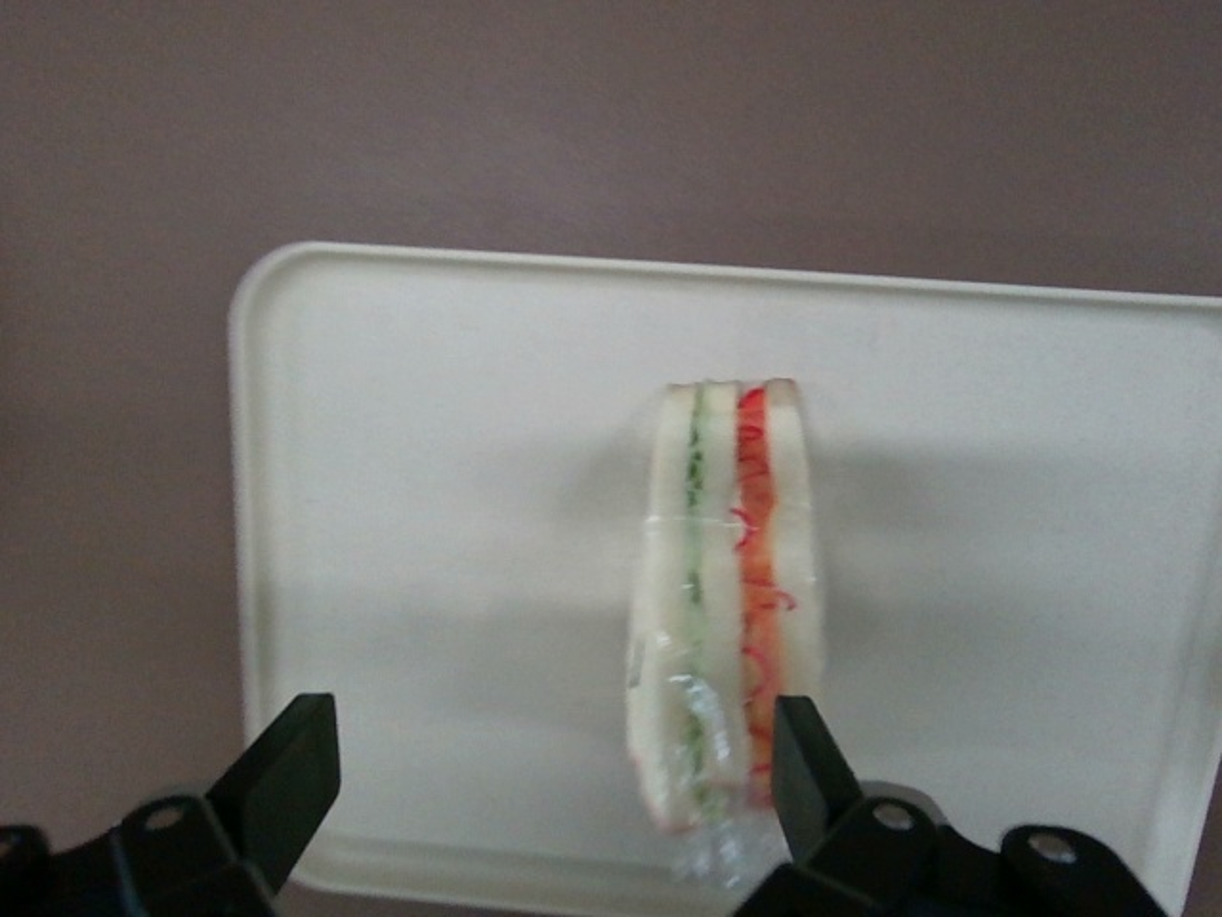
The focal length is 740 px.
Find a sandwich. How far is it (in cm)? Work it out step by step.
Position in the image: (724, 591)
Opposite edges: (719, 822), (733, 382)
Apparent span = √((733 − 719)² + (822 − 382)²) = 440 px
Real span ≈ 13.7 cm
Depth = focal length × real span / apparent span = 740 × 13.7 / 440 = 23.0 cm
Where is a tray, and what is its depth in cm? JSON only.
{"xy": [422, 497], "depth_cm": 29.1}
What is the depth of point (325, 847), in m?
0.324
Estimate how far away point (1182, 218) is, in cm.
25.4
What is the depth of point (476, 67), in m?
0.262
